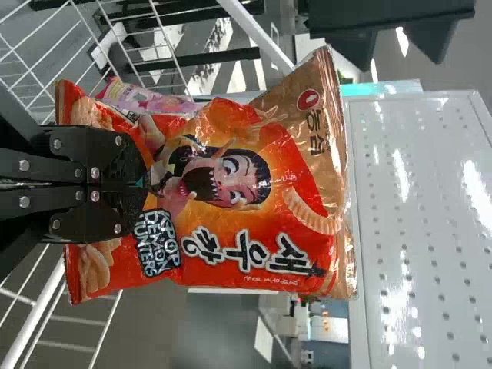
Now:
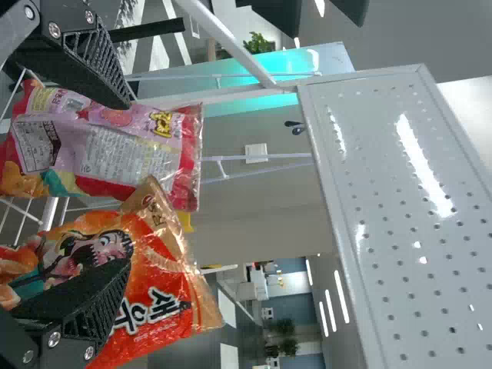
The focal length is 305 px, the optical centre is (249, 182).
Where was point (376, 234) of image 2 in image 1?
[390, 246]
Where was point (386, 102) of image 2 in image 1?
[428, 123]
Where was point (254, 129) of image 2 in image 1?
hidden
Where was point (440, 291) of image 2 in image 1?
[451, 315]
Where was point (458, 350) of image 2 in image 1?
out of view
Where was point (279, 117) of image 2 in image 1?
hidden
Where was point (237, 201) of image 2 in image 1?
hidden
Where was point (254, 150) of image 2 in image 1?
hidden
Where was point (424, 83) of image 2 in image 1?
[476, 109]
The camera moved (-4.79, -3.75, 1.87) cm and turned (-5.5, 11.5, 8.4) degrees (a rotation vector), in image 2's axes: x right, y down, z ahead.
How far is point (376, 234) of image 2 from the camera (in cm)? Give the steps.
In image 1: (390, 246)
Lens distortion: small
Corrected for the turn = (390, 246) rotated by (5.5, -11.5, -8.4) degrees = (325, 197)
Disparity in x = 325 - 376 = -51 px
Pixels from centre = 325 - 249 = 76 px
Depth = (focal length × move right - pixels from centre × move ahead) / disparity = (305 × (-4.79) - 76 × 1.87) / (-51) = (-1460.95 - 142.12) / (-51) = -1603.07 / (-51) = 31.4 cm
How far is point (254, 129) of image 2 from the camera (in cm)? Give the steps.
In image 1: hidden, so can't triangulate
Depth ≈ 172.3 cm
